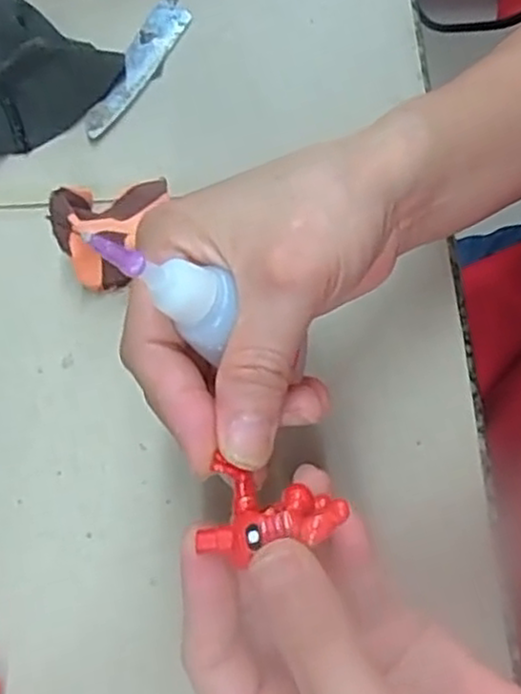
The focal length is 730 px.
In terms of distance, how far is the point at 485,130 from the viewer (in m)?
0.267

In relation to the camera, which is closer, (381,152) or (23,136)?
(381,152)

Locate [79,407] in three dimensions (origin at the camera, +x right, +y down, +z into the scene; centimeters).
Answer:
(-7.8, 2.5, 32.6)

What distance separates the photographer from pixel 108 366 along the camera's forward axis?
0.329 m

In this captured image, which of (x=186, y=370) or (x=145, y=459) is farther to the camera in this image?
(x=145, y=459)

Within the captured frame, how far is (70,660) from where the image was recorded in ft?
0.959

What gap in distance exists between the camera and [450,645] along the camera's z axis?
23.7cm

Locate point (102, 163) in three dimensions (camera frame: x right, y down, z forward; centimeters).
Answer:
(-7.8, -9.2, 36.3)

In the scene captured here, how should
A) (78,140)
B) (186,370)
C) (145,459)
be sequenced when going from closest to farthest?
(186,370), (145,459), (78,140)

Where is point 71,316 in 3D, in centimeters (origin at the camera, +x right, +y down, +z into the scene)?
(-8.6, -1.5, 33.9)

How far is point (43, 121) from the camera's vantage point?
14.39 inches

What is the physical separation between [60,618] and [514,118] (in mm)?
264

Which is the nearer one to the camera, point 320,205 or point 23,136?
point 320,205

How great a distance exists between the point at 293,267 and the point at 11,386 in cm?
17.6

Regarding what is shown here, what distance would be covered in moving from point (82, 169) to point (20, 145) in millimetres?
36

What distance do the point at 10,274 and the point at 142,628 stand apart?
0.167 m

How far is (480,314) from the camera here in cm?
43.3

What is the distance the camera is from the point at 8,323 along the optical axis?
0.340 metres

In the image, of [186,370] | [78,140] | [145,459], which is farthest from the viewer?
[78,140]

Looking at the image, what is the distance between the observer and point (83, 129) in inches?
14.43

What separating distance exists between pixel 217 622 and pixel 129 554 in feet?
0.284

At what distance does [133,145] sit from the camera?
36.8 cm

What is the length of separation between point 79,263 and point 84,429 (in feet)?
0.235
